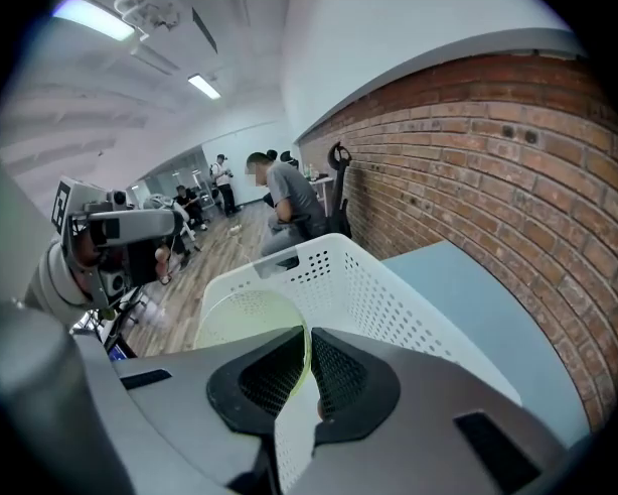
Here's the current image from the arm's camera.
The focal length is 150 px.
**Question:** What's the range from the camera to point column 195, row 134?
**Answer:** 9.4 feet

**Question:** Tell me how far into the scene point column 183, row 282 sits, measured from the camera.
**Answer:** 5.8 feet

**Question:** Distance from camera to point column 325, row 226: does it exceed 6 feet? Reply YES or NO.
**Answer:** NO

**Question:** How much more distant from the viewpoint is point column 205, row 136 than the basket at column 388, row 296?
**Answer:** 9.2 feet

**Question:** Which is closer to the camera if you compare point column 437, row 286 and point column 284, row 213?
**Answer:** Point column 437, row 286

